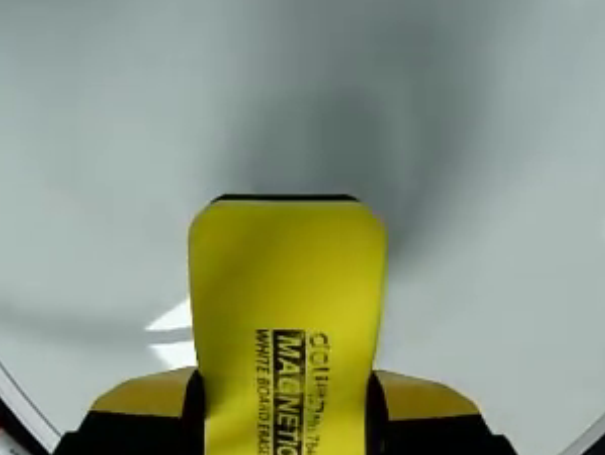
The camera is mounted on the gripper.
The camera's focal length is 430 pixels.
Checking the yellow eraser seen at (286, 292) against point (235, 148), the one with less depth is the yellow eraser seen at (286, 292).
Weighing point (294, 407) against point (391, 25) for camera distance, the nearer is point (294, 407).
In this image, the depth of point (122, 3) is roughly 0.148 m.
